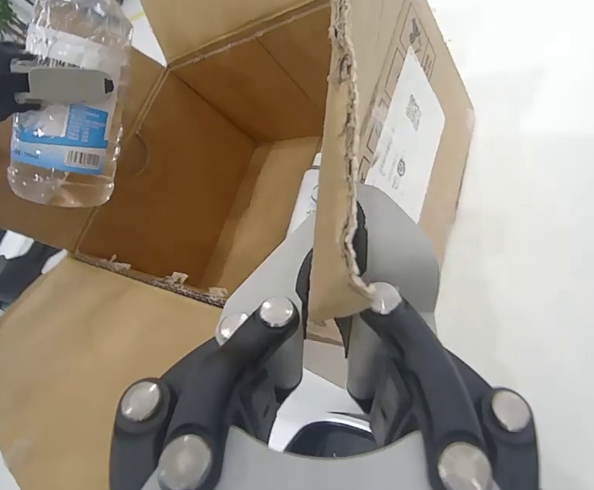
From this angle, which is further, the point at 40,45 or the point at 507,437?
the point at 40,45

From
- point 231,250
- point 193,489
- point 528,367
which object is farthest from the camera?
point 231,250

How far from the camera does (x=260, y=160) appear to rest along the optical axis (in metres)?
0.476

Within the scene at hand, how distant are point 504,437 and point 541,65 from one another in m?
0.346

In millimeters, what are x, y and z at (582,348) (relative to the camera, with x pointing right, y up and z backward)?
(175, -65, -215)

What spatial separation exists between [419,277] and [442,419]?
1.62 inches

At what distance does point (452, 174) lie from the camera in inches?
10.36

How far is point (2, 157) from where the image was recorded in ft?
0.970

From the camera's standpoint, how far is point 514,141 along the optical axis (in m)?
0.284

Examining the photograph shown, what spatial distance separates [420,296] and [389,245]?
0.62 inches

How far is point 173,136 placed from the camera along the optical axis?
406 millimetres

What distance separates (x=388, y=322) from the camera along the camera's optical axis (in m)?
0.080

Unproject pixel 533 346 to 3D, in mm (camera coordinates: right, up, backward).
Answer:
(153, -68, -232)

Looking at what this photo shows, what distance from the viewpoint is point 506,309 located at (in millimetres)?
249

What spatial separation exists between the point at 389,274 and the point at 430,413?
0.131ft

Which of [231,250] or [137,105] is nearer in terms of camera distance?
[137,105]

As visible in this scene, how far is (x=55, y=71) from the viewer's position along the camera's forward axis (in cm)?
22.9

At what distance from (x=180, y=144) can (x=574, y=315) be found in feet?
1.297

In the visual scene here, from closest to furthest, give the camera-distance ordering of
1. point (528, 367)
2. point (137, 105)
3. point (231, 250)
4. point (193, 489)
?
point (193, 489)
point (528, 367)
point (137, 105)
point (231, 250)

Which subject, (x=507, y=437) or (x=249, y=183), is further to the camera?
(x=249, y=183)

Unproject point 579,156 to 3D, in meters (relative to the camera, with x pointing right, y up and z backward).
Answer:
(0.208, 0.065, -0.249)

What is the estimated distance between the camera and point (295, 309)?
85mm

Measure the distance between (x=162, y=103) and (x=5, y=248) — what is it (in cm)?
210.0
